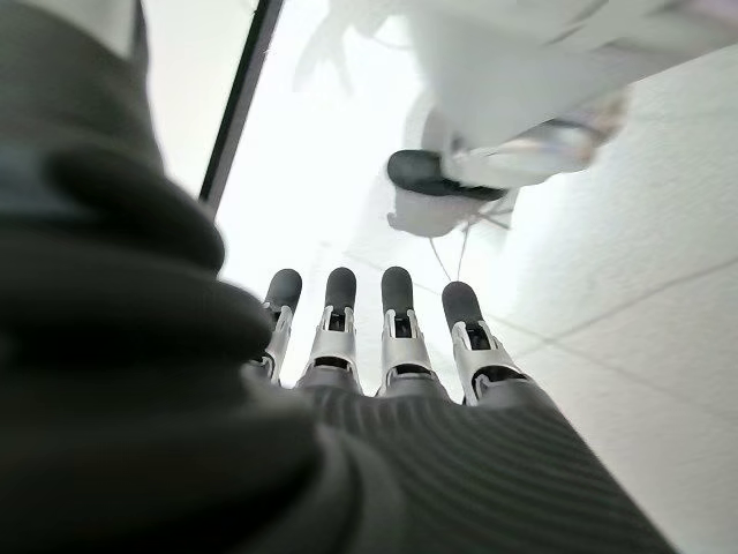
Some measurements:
1. Find the depth of the point at column 641, row 287.
Options: 17.1 inches | 11.5 inches | 25.4 inches
17.1 inches
2. What's the distance from my viewpoint to the point at column 347, row 233?
Options: 22.1 inches | 10.4 inches
22.1 inches
3. Is the point at column 451, row 231 less than 30 inches away from where the picture was taken?
Options: Yes | No
Yes
